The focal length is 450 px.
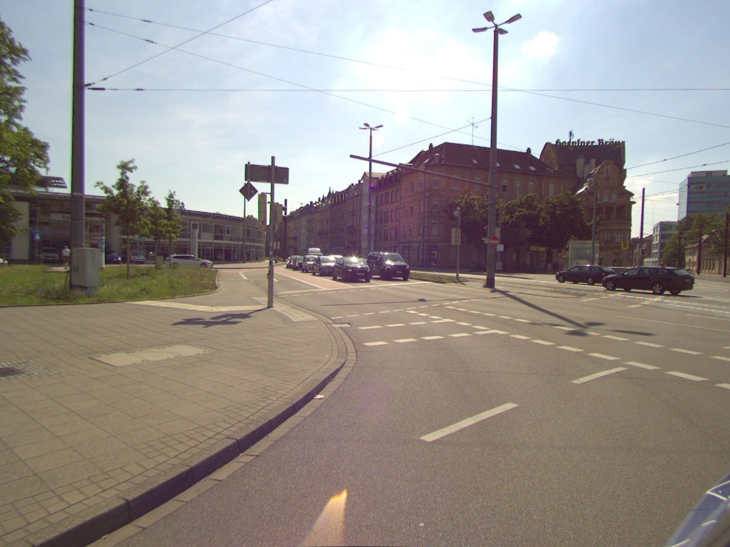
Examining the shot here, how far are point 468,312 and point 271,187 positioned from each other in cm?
692

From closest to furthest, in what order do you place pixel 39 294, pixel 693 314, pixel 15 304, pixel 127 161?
pixel 15 304, pixel 39 294, pixel 693 314, pixel 127 161

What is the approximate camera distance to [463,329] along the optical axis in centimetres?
1006

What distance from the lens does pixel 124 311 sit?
11005 mm

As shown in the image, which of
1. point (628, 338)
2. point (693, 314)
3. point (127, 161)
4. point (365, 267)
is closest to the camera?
point (628, 338)

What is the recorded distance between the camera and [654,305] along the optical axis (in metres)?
16.6

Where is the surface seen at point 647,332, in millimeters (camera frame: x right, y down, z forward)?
(6277, 1250, 10201)

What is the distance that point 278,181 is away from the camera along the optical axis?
14.0 meters

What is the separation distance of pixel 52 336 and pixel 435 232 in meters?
64.2

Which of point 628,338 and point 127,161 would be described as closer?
point 628,338

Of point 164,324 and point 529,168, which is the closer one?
point 164,324

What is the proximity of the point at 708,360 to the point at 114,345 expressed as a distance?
30.8 feet

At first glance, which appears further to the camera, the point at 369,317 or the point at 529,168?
the point at 529,168

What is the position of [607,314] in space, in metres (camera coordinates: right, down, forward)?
(6.92, 1.13, 13.10)

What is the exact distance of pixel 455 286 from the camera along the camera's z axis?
23.7m

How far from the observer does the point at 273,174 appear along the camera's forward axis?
1387 centimetres

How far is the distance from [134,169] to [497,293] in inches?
705

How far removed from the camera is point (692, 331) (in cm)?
1011

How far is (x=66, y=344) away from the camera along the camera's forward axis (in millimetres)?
7116

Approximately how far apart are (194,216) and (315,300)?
52.5 m

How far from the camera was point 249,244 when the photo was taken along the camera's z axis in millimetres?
76746

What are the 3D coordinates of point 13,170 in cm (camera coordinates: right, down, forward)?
(-2346, -660, 2971)

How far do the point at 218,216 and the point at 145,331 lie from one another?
61875mm
